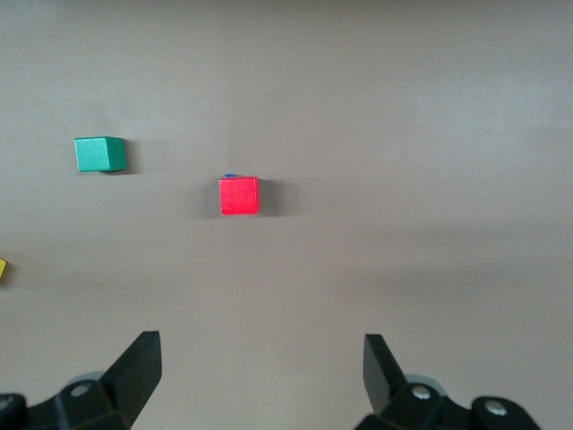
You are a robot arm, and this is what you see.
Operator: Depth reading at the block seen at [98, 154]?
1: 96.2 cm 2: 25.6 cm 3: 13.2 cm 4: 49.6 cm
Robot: 4
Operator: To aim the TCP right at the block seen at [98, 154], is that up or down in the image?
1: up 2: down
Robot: 1
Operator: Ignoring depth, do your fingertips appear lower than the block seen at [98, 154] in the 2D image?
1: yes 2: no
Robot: 1
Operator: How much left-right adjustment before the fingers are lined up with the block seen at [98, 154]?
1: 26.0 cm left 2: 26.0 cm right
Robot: 1
